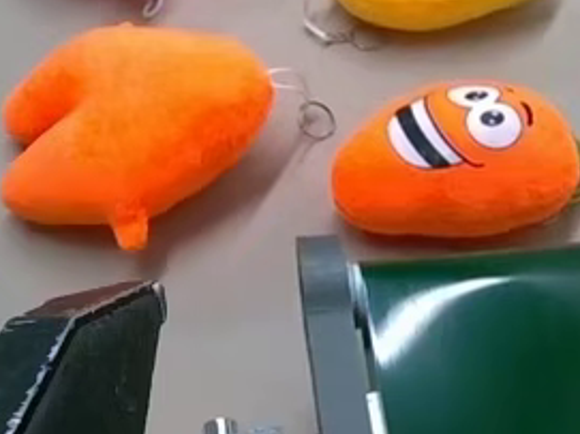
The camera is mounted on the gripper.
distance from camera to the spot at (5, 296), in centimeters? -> 31.1 cm
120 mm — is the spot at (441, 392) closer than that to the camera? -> no
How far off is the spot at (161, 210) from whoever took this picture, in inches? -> 12.2 in
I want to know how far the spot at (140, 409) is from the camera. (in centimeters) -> 9.2 cm
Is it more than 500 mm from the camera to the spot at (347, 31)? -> no
